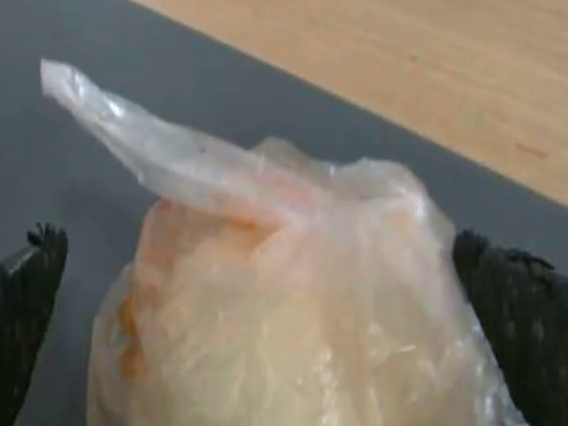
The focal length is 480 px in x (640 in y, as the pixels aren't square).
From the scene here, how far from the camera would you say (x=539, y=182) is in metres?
0.196

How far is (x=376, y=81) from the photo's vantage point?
0.224 metres

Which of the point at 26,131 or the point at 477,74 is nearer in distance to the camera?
the point at 26,131

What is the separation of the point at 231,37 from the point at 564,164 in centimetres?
14.8

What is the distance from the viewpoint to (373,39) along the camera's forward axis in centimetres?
24.4

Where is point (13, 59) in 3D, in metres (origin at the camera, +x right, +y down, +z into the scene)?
(-0.123, -0.053, 0.204)

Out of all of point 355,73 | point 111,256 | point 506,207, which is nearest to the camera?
point 111,256

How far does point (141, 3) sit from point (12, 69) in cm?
7.2

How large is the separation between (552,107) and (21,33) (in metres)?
0.244

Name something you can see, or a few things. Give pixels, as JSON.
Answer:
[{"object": "ball", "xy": [302, 383]}]

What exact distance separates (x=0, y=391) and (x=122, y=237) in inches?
2.85

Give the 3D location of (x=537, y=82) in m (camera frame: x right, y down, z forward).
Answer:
(0.115, -0.045, 0.237)

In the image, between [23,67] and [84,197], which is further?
[23,67]

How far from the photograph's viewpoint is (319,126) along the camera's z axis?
199 mm

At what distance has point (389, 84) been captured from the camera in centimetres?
22.3

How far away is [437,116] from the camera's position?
21.3cm

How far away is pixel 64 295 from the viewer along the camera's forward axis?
0.140 m

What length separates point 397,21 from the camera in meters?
0.257
